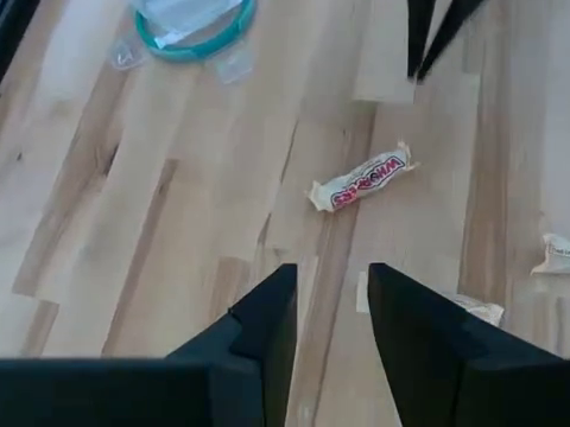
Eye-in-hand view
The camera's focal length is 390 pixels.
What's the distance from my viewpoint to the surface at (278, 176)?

297 millimetres from the camera.

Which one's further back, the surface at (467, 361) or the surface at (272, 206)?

Farther: the surface at (272, 206)

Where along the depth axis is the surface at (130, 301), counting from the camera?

About 287 millimetres from the camera.

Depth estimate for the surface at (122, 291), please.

Approximately 290 millimetres.

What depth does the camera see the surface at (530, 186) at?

257 millimetres.

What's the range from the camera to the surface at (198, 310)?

Estimated at 275 millimetres.

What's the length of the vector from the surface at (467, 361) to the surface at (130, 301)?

approx 274 millimetres

